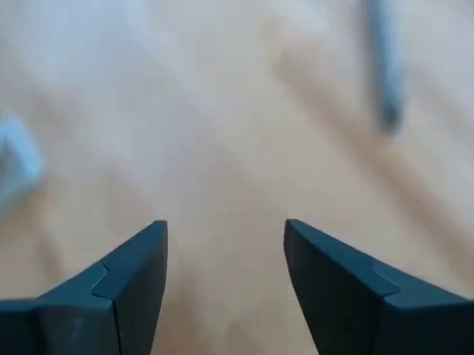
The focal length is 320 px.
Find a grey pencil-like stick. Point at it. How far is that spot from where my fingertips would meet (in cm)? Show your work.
Where the fingertips would meet: pixel (230, 232), depth: about 10.9 cm
Grey pencil-like stick: pixel (389, 84), depth: about 15.9 cm
Forward = object depth - fingertip depth = 15.9 - 10.9 = 5.0 cm
Right of the fingertips: about 8.4 cm
Down from the fingertips: about -6.5 cm
Distance = sqrt(forward^2 + right^2 + down^2) = sqrt(5.0^2 + 8.4^2 + (-6.5)^2) = 11.7 cm
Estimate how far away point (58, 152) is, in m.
0.157
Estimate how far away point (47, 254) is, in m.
0.143
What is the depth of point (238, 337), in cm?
12.9
